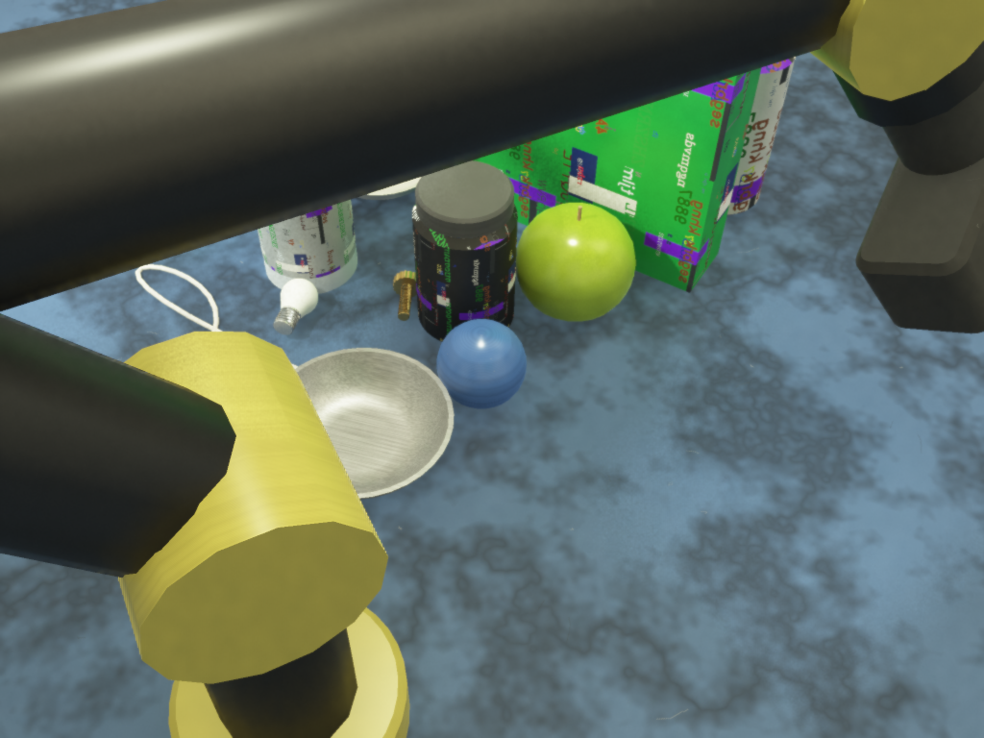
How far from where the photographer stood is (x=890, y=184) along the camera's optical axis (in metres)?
0.492

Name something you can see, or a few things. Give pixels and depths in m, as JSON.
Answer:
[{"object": "ball", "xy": [481, 363], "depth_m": 0.597}, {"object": "jar", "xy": [464, 247], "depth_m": 0.602}]

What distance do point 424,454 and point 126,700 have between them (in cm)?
20.4

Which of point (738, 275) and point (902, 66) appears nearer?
point (902, 66)

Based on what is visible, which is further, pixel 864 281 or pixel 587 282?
pixel 864 281

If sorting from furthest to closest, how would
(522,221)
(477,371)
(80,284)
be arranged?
(522,221) > (477,371) > (80,284)

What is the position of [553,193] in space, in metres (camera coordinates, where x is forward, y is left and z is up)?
(0.716, -0.043, 0.122)

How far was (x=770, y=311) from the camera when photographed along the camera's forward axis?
0.696 meters

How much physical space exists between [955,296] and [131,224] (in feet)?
1.191

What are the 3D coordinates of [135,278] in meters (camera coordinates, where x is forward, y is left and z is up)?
(0.711, 0.247, 0.063)

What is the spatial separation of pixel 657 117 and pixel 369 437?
0.262 metres

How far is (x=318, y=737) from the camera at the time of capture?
1.492 feet

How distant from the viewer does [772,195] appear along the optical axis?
77.9 cm

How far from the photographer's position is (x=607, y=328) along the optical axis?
2.245 ft

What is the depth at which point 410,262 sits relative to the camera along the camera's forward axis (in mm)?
725

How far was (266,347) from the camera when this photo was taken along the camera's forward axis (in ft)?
1.243

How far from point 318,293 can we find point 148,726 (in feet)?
1.007

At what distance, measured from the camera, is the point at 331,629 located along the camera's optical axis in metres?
0.366
